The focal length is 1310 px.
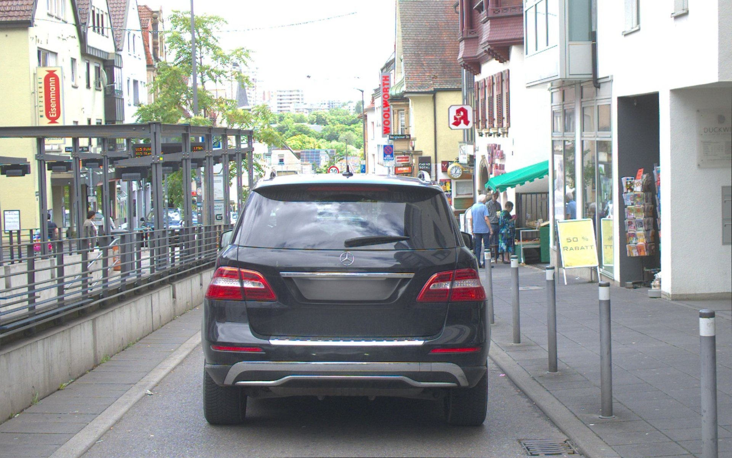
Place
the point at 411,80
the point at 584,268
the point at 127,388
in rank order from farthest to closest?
1. the point at 411,80
2. the point at 584,268
3. the point at 127,388

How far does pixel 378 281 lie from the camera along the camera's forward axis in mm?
7994

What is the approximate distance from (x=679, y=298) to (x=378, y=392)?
36.8 feet

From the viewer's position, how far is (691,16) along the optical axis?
1718 centimetres

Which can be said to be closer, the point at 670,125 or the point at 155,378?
the point at 155,378

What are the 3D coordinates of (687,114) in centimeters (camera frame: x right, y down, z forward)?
(445, -150, 1795)

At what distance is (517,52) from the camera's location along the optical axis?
34271mm

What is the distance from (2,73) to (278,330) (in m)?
44.8

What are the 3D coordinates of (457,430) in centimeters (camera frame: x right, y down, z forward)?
(63, 138, 877)

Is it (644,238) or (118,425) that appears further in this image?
(644,238)

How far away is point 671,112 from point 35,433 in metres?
14.7

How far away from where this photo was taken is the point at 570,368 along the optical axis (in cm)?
1196

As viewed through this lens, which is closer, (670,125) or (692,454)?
(692,454)

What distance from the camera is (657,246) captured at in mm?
20777

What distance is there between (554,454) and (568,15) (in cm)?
1555

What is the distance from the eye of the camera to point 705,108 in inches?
706

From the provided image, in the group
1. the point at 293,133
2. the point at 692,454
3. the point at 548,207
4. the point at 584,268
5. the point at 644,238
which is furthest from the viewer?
the point at 293,133

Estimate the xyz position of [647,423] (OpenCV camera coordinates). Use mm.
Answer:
(1959, 1360, 9007)

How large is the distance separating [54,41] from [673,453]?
157 ft

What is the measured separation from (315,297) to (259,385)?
63 centimetres

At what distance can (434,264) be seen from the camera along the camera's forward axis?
8064 mm

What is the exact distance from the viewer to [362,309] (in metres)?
8.16

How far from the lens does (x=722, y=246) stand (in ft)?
59.3
